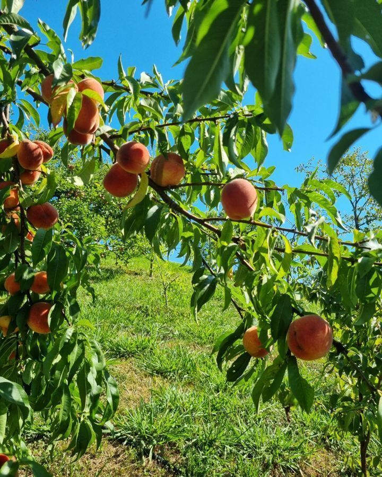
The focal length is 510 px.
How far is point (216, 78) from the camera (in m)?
0.423
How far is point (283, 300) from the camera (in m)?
0.817
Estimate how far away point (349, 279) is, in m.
0.836
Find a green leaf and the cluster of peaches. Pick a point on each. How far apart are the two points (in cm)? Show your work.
Green leaf: pixel (300, 386), depth ≈ 78.2 cm
Cluster of peaches: pixel (85, 111), depth ≈ 82.1 cm
Difference in the image plane ≈ 55.2 cm
Depth difference = 82.1 − 78.2 = 3.9 cm
Straight-line distance = √(difference in the image plane² + depth difference²) = √(55.2² + 3.9²) = 55.3 cm
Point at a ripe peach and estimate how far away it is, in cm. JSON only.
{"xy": [310, 337], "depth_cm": 83.9}
